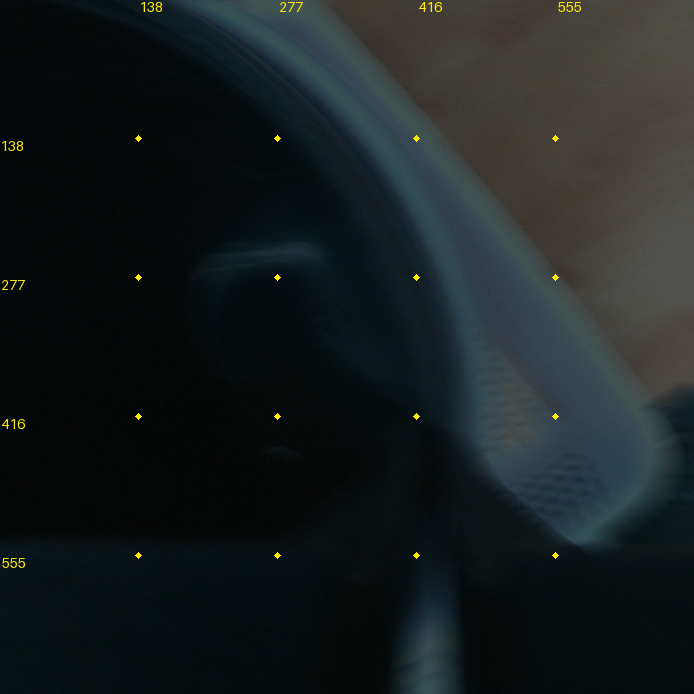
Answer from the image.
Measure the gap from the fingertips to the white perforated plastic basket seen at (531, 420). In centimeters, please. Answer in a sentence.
The white perforated plastic basket seen at (531, 420) lies roughly 30.5 centimeters from the fingertips.
